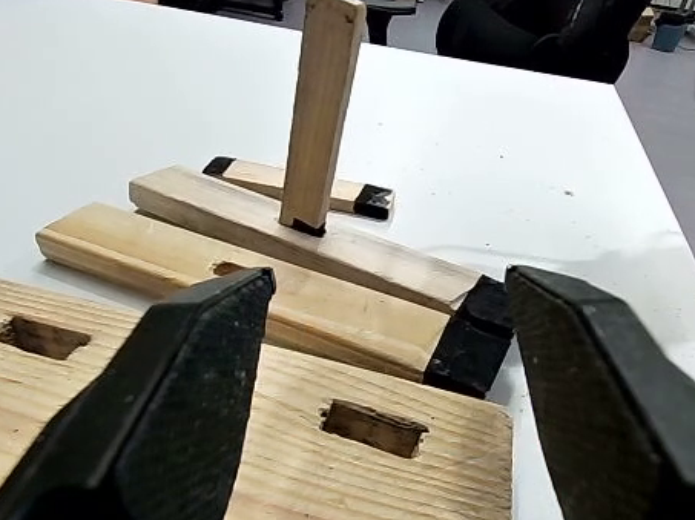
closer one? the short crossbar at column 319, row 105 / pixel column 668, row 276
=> the short crossbar at column 319, row 105
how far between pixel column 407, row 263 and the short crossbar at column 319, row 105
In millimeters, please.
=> around 93mm
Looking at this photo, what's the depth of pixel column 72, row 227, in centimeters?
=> around 24.9cm
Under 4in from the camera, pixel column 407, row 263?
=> no
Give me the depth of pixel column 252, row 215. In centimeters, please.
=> around 26.7cm
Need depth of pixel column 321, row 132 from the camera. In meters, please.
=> around 0.226m
